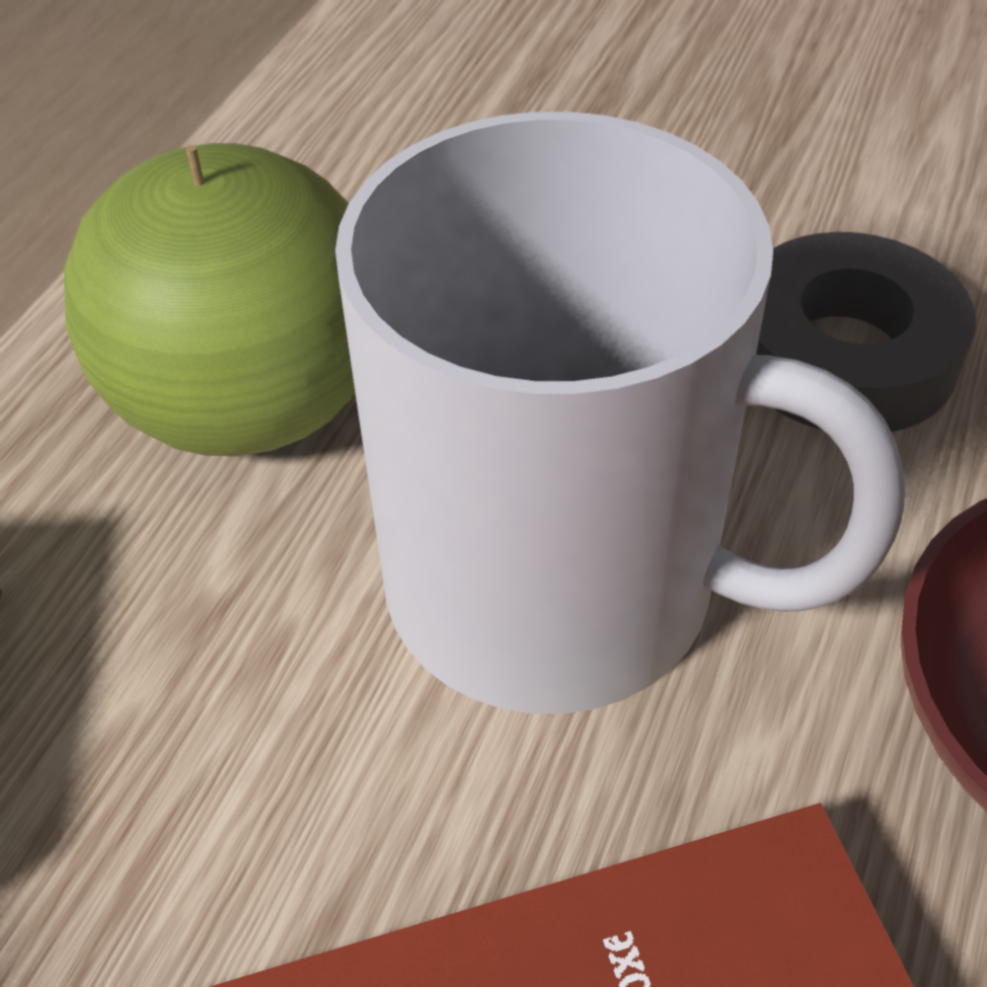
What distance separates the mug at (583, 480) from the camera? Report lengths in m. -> about 0.244 meters
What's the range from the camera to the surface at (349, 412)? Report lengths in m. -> about 0.375 meters
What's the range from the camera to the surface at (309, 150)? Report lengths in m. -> about 0.456 meters
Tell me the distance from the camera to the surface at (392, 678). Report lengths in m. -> about 0.317 meters
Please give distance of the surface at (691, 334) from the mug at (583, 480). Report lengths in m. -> about 0.072 meters
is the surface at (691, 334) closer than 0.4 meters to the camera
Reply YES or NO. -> YES
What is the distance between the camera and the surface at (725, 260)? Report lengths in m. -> about 0.273 meters
